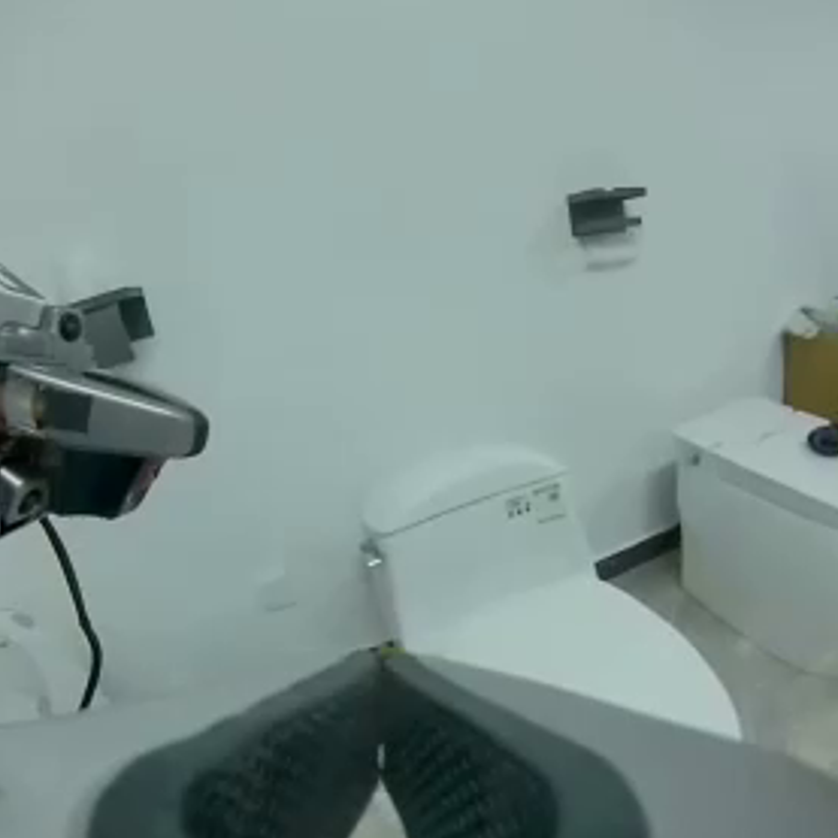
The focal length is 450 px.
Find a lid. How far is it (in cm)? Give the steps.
Location: (452, 479)
Endpoints: (364, 512), (536, 453)
Size in pixels = √((536 - 364)² + (512 - 453)²) = 182 px
True size ≈ 33.1 cm
Distance from the camera = focal length · true size / size in pixels = 450 · 33.1 / 182 = 81.8 cm
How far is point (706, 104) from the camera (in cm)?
101.2
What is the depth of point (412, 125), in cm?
87.6
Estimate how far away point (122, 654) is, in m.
1.014
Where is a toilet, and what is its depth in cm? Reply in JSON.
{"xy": [479, 552], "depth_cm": 79.1}
